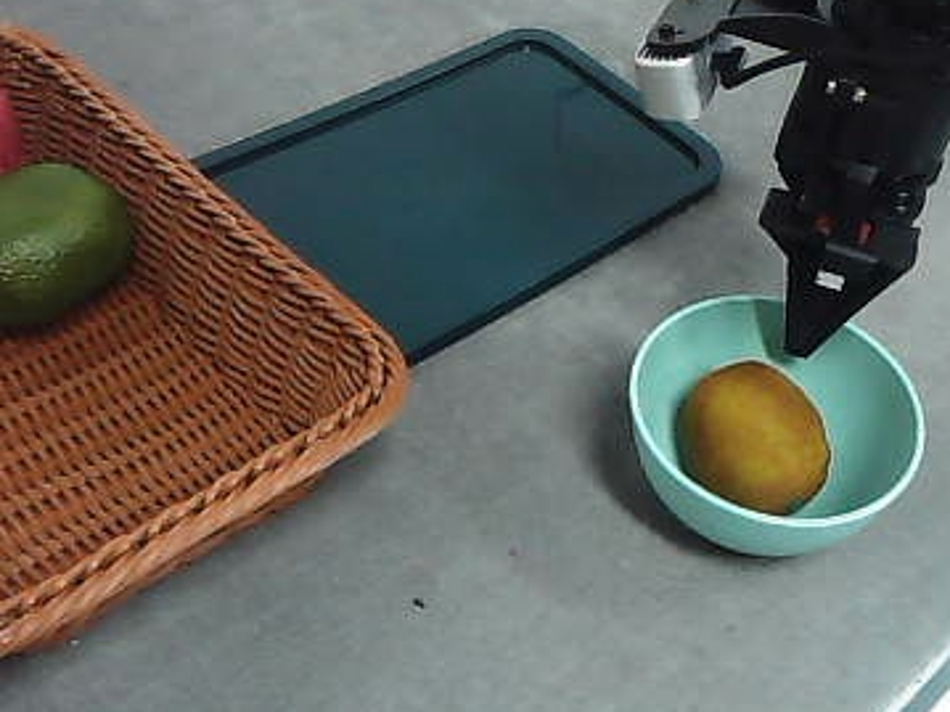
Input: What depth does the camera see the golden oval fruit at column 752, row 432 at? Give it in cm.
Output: Estimated at 48.3 cm.
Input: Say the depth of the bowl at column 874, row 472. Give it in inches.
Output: 19.4 in.
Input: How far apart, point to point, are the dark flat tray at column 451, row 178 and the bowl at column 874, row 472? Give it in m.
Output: Roughly 0.275 m.
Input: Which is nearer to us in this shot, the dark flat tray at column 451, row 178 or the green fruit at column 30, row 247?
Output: The green fruit is nearer.
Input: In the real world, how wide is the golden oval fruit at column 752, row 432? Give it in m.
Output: I'd put it at 0.067 m.
